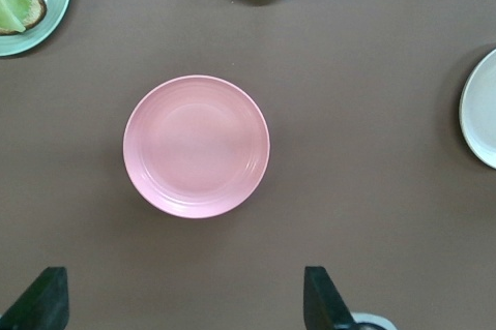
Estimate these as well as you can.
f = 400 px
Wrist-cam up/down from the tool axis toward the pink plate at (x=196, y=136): up
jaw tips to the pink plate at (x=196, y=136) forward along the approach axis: 40.3 cm
